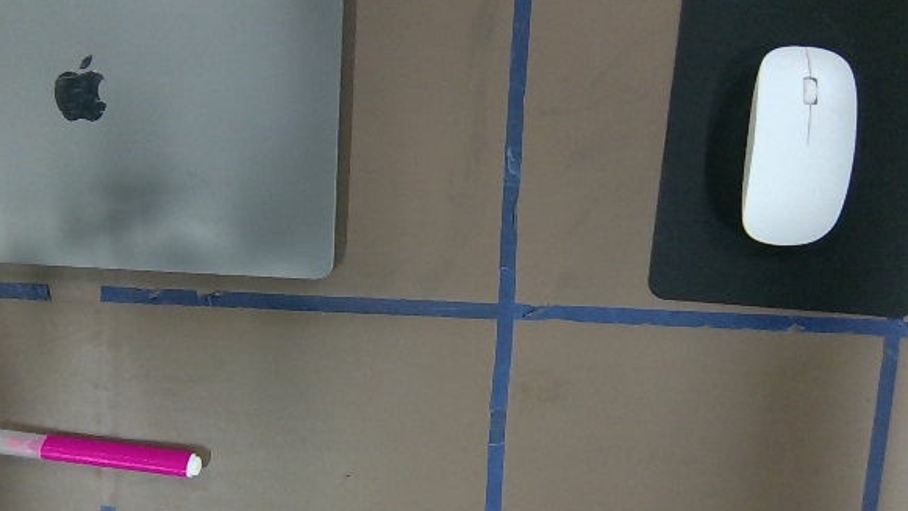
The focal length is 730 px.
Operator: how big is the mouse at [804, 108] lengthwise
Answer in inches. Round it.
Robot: 4 inches
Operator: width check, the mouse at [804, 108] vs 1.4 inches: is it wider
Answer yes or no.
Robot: yes
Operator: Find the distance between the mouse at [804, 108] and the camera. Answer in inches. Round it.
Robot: 16 inches
